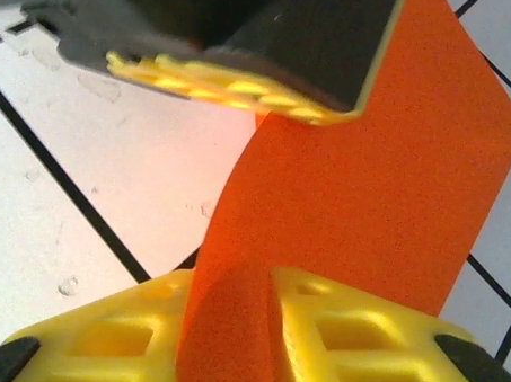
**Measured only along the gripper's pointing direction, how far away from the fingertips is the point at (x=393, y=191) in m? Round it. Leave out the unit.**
0.07

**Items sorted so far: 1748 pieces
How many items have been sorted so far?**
1748 pieces

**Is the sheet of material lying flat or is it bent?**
It is bent, curving up toward the gripper fingers.

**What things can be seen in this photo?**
Yellow and black gripper parts, an orange sheet, white tiles

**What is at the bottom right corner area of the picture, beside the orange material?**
A yellow gripper finger

